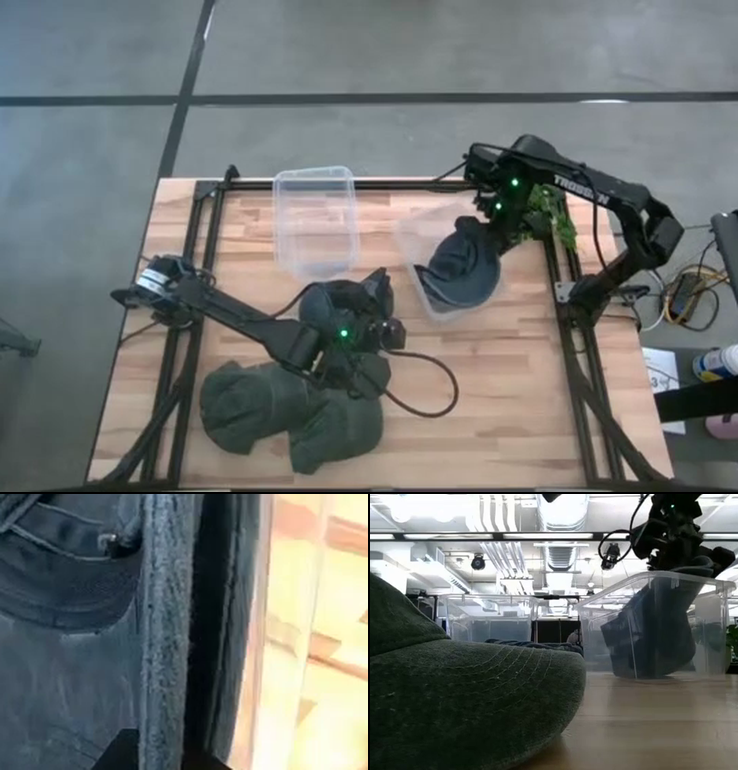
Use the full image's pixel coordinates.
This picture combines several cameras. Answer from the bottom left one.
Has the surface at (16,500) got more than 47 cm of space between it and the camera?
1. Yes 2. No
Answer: 2
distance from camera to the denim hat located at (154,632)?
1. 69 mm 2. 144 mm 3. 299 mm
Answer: 1
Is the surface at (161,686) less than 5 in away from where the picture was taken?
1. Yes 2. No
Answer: 1
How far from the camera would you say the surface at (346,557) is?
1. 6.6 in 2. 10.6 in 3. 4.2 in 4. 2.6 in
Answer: 2
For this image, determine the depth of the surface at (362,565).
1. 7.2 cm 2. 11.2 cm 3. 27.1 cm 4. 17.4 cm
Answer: 3
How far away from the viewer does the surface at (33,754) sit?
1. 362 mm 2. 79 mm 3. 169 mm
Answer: 3
